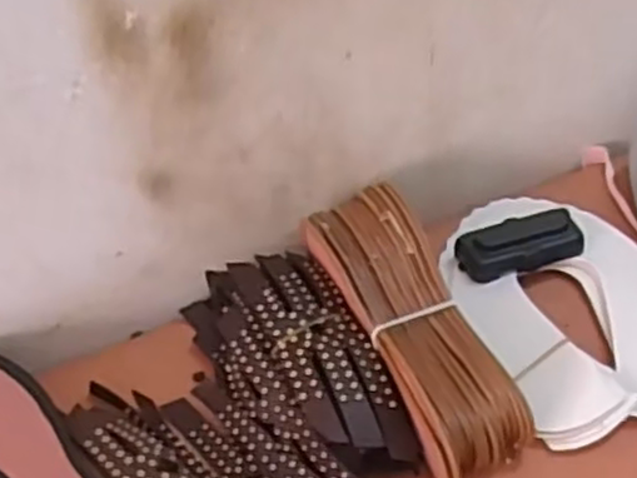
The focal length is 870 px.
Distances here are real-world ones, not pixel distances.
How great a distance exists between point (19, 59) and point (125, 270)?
7.16 inches

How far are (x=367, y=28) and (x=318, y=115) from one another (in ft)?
0.245

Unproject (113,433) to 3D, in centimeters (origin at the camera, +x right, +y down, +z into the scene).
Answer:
(-13.9, 13.5, 60.8)

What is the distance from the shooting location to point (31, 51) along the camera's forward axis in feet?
1.835

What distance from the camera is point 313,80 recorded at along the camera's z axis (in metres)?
0.661

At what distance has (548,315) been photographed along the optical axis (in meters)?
0.685

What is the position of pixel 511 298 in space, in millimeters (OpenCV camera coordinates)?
(158, 48, 695)

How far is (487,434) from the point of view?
0.571 m

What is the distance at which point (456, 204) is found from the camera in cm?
78.3

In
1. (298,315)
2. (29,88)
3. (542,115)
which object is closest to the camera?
(29,88)

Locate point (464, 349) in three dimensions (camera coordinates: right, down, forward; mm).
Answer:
(107, 80, 616)

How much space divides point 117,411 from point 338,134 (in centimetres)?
26.9

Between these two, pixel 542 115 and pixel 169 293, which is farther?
pixel 542 115

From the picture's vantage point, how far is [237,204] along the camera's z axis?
68.9 centimetres

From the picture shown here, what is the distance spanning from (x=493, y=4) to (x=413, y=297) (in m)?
0.236

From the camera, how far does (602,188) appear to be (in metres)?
0.806

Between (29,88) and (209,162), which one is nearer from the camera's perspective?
(29,88)

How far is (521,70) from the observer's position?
0.736 meters

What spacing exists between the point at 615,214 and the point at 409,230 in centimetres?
23.3

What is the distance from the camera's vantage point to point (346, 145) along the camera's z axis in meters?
0.710

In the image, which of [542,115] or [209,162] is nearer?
[209,162]

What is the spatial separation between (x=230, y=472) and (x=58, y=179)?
23.0cm

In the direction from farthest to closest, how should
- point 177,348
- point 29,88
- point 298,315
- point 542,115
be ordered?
point 542,115, point 177,348, point 298,315, point 29,88
